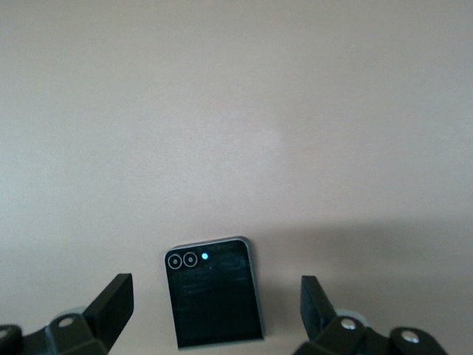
Question: The small black square phone at column 215, row 292 closer than 0.19 meters to the fingertips? Return a boolean.
Answer: True

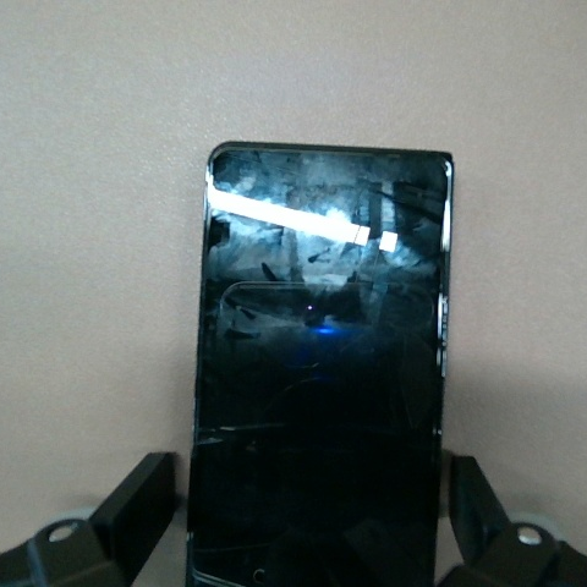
Question: The black phone at column 319, row 367 closer than 0.026 meters to the fingertips? Return a boolean.
Answer: False

